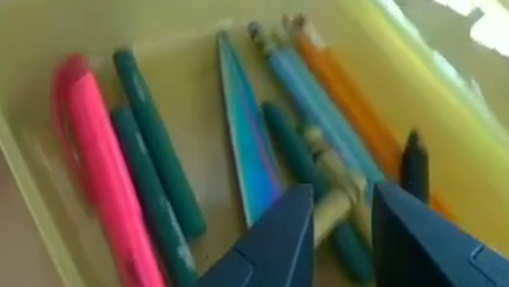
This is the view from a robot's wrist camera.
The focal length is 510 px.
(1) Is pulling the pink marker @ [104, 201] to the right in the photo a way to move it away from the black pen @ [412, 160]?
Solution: No
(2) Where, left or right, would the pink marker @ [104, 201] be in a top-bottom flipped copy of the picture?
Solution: Left
